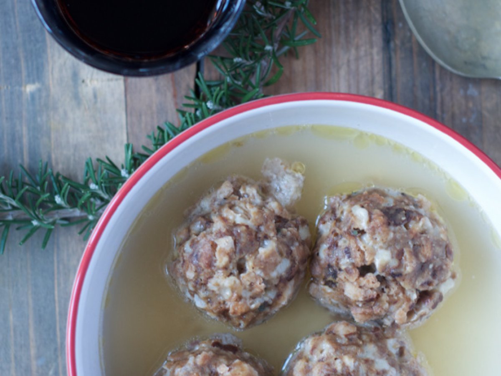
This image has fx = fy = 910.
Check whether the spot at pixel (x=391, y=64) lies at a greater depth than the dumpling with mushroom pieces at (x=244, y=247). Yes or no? Yes.
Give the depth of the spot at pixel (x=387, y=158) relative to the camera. About 35.3 centimetres.
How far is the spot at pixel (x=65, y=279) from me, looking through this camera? About 37.0 centimetres.
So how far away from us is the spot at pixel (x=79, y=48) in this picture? About 33.7 centimetres.
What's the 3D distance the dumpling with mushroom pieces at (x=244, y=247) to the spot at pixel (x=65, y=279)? About 8.9 centimetres.
